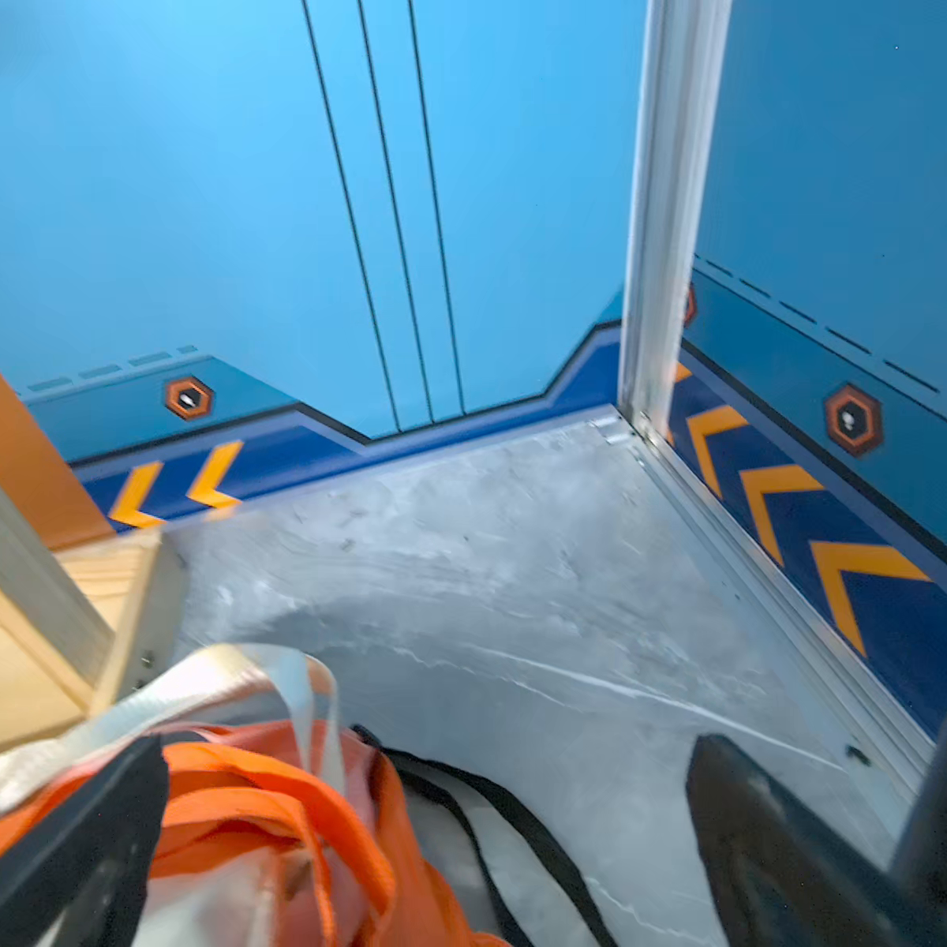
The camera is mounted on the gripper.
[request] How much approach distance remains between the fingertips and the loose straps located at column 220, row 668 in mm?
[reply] 166 mm.
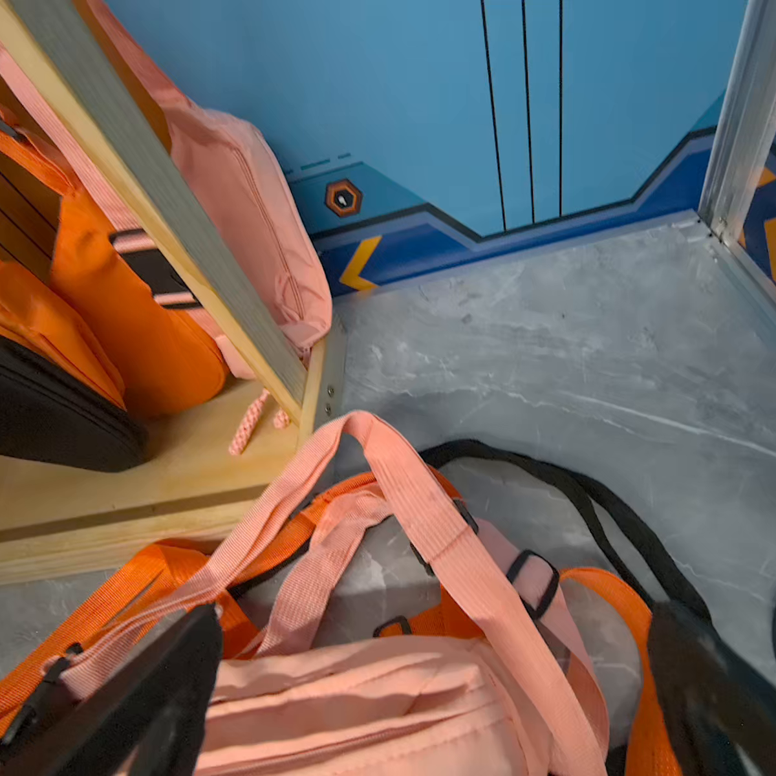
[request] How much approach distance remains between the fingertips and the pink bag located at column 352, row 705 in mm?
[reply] 71 mm.
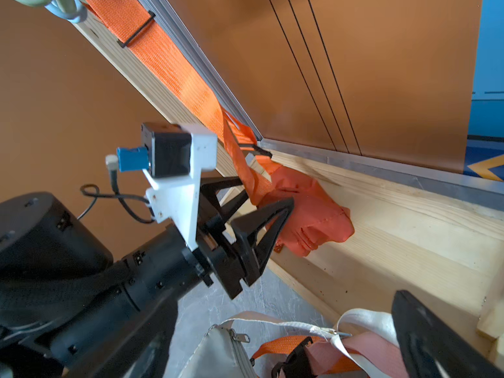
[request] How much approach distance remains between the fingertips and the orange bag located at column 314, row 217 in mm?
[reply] 147 mm.
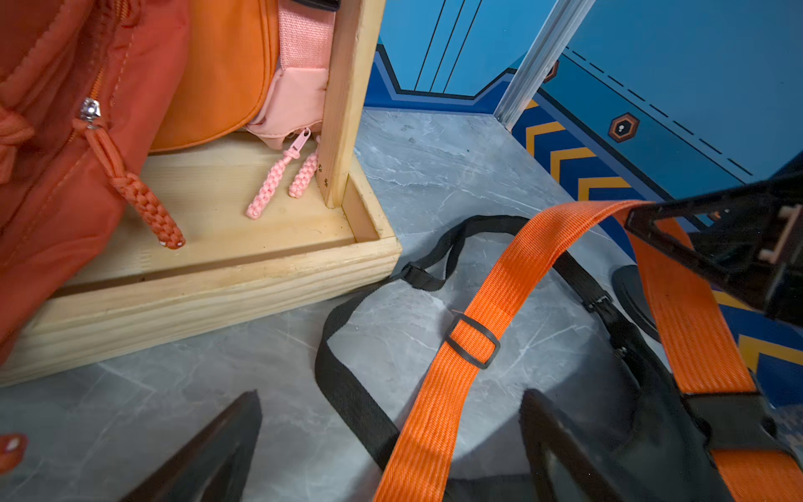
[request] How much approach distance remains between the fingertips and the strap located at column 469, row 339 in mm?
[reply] 127 mm.
